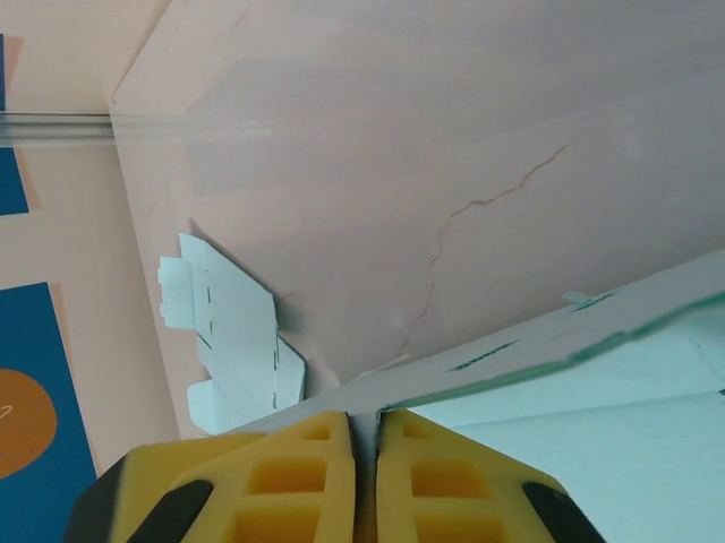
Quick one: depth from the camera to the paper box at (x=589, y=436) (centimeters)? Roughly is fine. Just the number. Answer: 17
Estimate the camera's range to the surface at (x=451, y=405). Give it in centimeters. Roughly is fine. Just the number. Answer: 22
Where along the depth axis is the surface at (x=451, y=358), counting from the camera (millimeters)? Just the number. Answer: 225
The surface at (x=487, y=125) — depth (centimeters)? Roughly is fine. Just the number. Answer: 19
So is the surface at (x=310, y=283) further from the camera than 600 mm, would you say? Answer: no
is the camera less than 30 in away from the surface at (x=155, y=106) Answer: yes
